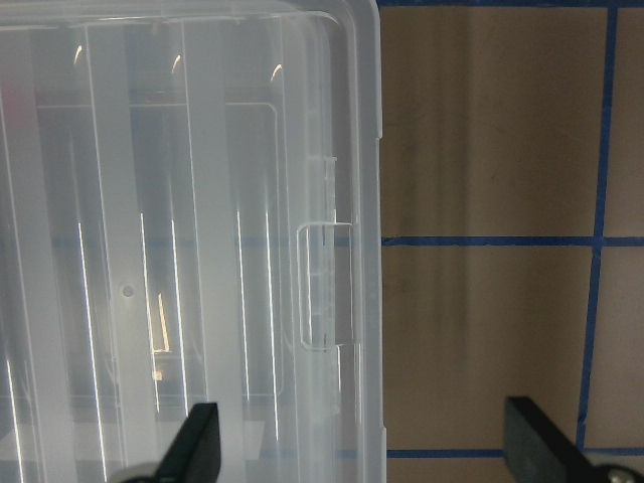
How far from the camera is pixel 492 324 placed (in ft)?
1.626

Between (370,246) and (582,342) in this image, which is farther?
(582,342)

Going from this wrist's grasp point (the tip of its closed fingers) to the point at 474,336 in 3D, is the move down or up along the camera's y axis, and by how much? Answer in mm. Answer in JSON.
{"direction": "down", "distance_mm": 43}

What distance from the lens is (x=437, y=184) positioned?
1.559 ft

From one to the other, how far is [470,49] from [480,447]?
0.419 meters

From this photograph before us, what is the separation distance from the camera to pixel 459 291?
490 mm

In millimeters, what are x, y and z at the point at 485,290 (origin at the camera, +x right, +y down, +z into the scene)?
(169, 51, 490)

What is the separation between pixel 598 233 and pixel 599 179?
5.6 cm

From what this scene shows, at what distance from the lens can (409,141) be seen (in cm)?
46.9

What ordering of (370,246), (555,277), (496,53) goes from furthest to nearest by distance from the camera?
(555,277) > (496,53) > (370,246)

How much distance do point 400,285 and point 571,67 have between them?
0.896 feet

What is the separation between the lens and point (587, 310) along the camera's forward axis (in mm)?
493

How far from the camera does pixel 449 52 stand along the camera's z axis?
0.458m

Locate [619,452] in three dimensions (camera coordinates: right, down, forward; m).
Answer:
(0.327, 0.234, 0.515)

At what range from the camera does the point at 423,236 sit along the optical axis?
48.3 cm

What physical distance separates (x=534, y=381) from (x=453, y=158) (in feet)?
0.841

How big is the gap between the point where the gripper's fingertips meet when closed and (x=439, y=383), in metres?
0.375

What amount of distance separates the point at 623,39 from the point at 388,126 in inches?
9.61

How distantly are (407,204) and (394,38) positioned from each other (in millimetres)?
162

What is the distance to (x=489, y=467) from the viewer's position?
0.518m

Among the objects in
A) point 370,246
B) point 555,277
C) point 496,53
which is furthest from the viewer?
point 555,277

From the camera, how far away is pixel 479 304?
1.616ft

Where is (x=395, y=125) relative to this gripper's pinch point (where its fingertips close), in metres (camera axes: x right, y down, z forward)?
(0.060, -0.174, 0.307)

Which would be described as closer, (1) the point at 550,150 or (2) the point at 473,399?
(1) the point at 550,150

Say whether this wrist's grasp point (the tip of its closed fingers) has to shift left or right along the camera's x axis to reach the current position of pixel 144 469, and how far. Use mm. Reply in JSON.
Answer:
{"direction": "left", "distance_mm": 162}

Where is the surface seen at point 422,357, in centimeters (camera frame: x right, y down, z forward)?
(10.5, 12.4, 50.0)

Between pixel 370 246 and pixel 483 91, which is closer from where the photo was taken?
pixel 370 246
